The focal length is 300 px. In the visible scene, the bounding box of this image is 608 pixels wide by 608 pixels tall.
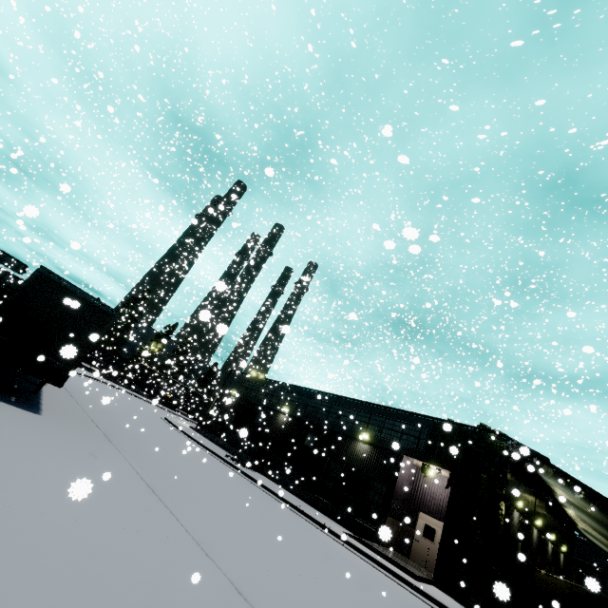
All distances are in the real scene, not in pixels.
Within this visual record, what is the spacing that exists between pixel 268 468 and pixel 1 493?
77.8ft

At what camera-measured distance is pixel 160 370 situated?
67500 millimetres

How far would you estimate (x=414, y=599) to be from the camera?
11.4 metres

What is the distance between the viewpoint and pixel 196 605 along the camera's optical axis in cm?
403

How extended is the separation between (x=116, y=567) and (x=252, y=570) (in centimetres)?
395

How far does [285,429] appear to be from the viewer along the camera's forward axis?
26.7 meters

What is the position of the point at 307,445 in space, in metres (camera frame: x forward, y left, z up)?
(24.17, -0.26, -11.22)

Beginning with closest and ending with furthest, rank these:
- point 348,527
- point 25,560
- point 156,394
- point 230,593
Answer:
point 25,560
point 230,593
point 348,527
point 156,394

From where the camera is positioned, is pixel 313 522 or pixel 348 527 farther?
pixel 348 527

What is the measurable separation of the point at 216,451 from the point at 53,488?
21.8 metres

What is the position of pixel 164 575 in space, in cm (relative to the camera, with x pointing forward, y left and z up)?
(433, 198, -386)

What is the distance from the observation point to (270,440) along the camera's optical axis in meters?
27.1

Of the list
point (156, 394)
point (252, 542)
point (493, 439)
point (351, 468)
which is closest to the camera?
point (252, 542)

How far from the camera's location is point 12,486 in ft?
15.1

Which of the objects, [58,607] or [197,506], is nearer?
[58,607]

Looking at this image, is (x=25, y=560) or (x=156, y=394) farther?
(x=156, y=394)

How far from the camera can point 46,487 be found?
16.7 ft

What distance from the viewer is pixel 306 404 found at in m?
27.2

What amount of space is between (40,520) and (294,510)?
621 inches

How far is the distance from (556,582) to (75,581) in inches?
1012

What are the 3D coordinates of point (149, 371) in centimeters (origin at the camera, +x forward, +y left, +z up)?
(6012, 3053, -1343)

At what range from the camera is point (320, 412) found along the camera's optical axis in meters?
25.5

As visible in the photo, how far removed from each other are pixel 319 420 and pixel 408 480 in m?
7.94
